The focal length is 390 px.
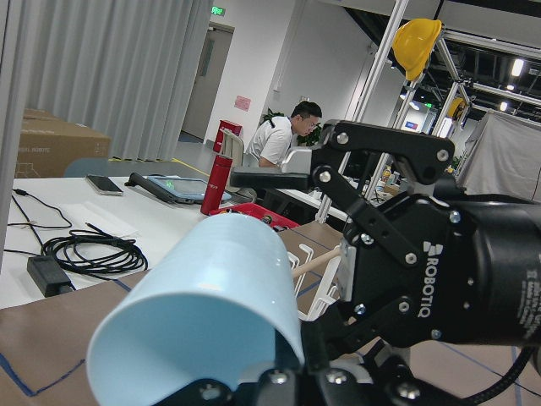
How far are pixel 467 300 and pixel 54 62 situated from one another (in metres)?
3.96

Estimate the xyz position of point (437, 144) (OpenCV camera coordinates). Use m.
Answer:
(0.076, -0.028, 0.182)

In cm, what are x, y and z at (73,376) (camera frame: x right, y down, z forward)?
(-25.1, 21.7, 49.4)

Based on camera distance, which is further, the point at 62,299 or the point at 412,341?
the point at 62,299

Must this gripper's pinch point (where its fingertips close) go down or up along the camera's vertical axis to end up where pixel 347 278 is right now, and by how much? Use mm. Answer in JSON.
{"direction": "up", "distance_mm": 21}

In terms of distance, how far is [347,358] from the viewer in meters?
0.23

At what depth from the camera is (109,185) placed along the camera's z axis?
1.37 m

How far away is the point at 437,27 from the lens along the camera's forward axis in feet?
5.60

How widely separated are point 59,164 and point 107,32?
153.1 centimetres

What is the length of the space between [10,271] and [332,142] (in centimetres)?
81.7

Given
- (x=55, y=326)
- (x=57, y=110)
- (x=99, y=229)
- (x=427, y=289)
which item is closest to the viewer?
(x=427, y=289)

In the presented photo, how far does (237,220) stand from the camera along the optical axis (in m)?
0.18

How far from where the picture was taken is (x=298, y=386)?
11.3 centimetres

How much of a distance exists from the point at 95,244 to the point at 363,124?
93.2 cm

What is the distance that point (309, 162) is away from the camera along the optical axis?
0.18m

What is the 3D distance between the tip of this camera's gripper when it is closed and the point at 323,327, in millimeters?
47

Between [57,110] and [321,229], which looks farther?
[57,110]

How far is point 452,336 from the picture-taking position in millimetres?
191

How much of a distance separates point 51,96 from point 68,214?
9.577 feet

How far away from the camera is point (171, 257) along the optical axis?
0.14 meters

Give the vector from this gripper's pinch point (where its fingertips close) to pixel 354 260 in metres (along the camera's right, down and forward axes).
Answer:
(0.027, -0.030, 0.031)

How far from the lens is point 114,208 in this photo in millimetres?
1219

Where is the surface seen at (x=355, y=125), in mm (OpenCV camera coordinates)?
(37, -36, 176)

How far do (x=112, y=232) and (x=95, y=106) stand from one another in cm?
324.4

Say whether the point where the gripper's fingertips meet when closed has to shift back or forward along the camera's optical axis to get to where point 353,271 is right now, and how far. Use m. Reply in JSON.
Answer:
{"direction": "forward", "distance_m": 0.032}

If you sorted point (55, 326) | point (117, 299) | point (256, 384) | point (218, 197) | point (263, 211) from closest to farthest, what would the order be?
point (256, 384)
point (55, 326)
point (117, 299)
point (218, 197)
point (263, 211)
